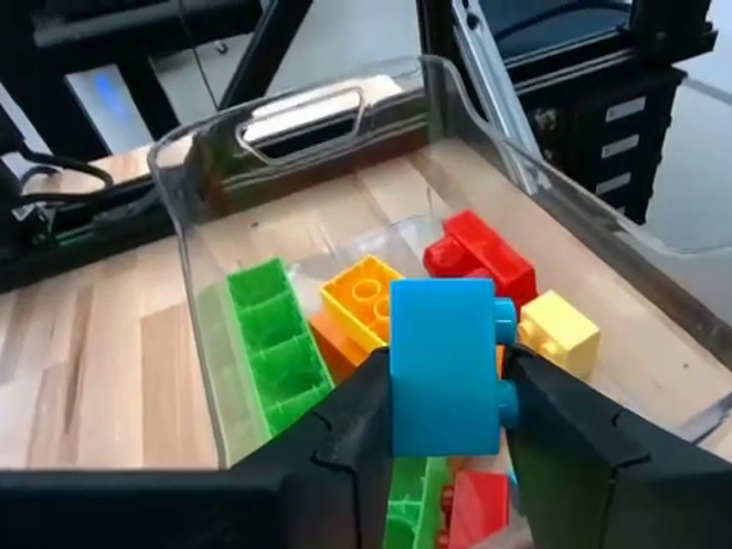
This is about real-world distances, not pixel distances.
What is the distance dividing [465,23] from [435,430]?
345 mm

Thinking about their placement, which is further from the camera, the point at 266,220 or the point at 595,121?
the point at 595,121

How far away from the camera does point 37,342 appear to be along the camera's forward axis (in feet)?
1.087

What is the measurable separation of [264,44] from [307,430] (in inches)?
13.18

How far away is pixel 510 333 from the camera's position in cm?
9.2

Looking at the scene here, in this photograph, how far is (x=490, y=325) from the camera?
0.087 meters

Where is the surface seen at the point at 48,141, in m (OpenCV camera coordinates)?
(-0.480, -0.202, 0.784)

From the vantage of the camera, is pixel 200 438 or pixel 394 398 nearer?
pixel 394 398

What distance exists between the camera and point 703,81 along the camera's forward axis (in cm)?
189.7

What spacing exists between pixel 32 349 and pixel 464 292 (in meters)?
0.333

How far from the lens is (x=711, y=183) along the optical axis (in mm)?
1496

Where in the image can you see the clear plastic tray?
[308, 113]

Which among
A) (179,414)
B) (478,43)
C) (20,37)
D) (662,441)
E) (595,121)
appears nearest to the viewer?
(662,441)

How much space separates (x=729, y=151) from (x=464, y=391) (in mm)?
1995

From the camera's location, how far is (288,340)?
22.2cm

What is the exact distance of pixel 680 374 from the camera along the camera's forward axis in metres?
0.223

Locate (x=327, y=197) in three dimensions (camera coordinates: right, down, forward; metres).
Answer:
(-0.029, -0.059, 0.386)

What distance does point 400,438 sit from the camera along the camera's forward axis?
0.087m
